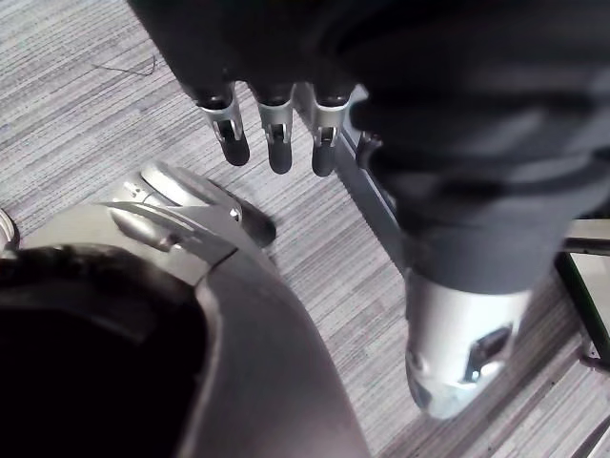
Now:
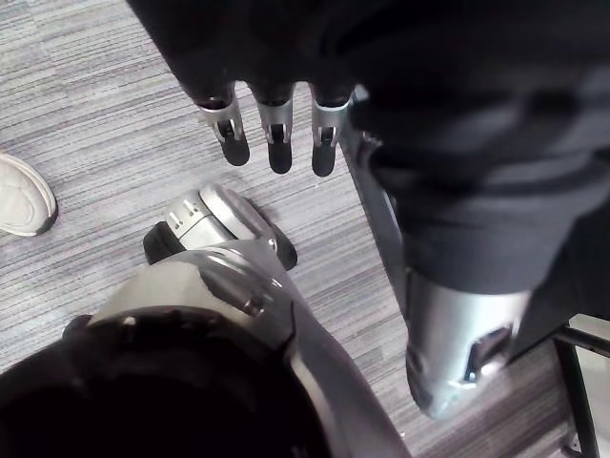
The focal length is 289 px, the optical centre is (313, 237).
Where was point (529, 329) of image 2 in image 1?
hidden
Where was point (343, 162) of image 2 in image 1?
[300, 122]
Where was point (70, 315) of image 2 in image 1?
hidden
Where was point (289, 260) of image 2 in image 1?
[267, 232]
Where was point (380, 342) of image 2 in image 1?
[379, 294]
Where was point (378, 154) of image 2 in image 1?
on the gripper
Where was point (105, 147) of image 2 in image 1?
[51, 158]
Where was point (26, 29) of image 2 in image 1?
out of view
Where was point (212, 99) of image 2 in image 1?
on the gripper
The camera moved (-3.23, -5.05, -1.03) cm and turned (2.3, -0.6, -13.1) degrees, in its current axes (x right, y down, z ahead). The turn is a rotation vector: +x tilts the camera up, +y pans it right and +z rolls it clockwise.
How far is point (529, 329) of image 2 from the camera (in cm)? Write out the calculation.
In image 1: hidden, so can't triangulate
Depth ≈ 55.7 cm
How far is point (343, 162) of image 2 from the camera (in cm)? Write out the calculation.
In image 1: (300, 122)
Lens distortion: small
With the camera's turn undone = (300, 122) rotated by (-2.3, 0.6, 13.1) degrees = (328, 136)
Disparity in y = 136 - 162 = -26 px
Pixels from centre = 136 - 237 = -101 px
Depth = (focal length × move down - pixels from centre × move ahead) / disparity = (289 × (-5.05) - (-101) × (-1.03)) / (-26) = (-1459.45 - 104.03) / (-26) = -1563.48 / (-26) = 60.1 cm
